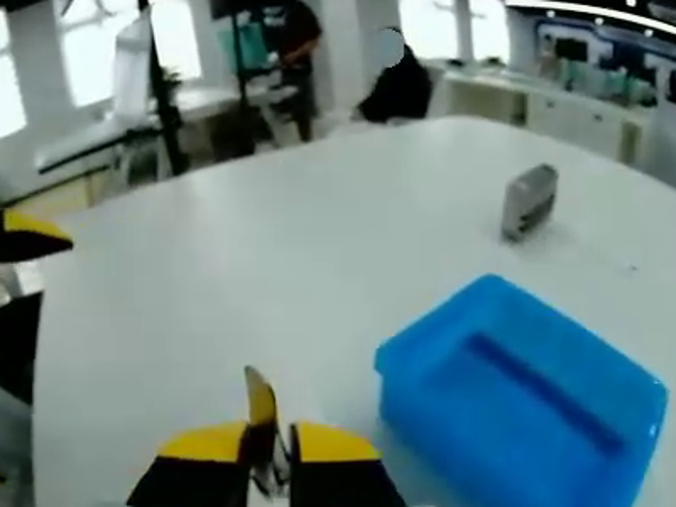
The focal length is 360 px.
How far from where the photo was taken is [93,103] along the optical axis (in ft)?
10.163

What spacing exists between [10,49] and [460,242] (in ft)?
15.407

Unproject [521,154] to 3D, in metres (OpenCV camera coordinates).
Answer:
(0.409, -0.207, 0.690)

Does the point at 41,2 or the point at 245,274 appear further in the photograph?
the point at 41,2

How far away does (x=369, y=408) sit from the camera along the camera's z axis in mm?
220

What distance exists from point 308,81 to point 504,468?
8.609 ft

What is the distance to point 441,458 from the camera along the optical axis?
170mm

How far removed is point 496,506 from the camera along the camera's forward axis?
0.458ft

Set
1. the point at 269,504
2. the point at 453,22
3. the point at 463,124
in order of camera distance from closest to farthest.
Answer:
the point at 269,504
the point at 463,124
the point at 453,22

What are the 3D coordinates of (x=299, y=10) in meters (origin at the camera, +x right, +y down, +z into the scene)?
(-0.185, -1.692, 2.088)

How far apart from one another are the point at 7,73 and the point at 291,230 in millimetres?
4486

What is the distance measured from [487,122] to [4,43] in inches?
184.26

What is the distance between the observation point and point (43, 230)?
0.510 ft

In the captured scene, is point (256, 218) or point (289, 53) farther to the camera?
point (289, 53)

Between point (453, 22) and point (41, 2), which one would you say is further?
point (453, 22)

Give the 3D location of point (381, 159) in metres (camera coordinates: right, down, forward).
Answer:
(0.084, -0.173, 0.654)

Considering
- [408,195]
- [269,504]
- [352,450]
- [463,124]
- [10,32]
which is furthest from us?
[10,32]

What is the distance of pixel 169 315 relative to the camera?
29.6 cm

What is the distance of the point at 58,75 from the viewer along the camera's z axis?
2712mm

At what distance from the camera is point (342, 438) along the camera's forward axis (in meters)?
0.092

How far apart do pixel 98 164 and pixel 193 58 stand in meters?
1.695

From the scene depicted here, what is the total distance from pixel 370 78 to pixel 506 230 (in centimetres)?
383.4

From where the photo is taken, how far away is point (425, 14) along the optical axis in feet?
14.036
